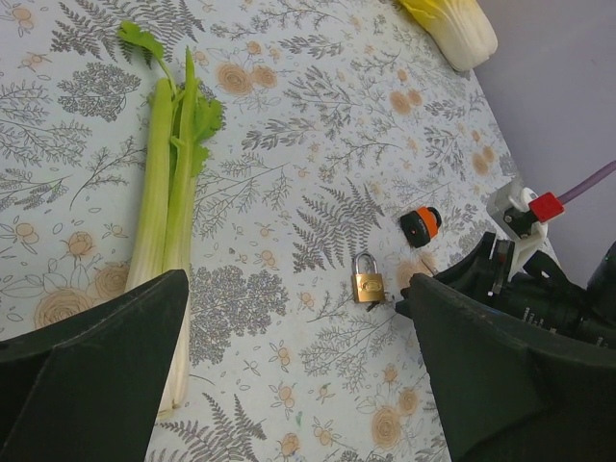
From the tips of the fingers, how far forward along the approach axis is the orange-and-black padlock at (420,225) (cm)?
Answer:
22.8
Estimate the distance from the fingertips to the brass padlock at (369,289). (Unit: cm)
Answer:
28.3
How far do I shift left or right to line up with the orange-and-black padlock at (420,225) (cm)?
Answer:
right: 14.9
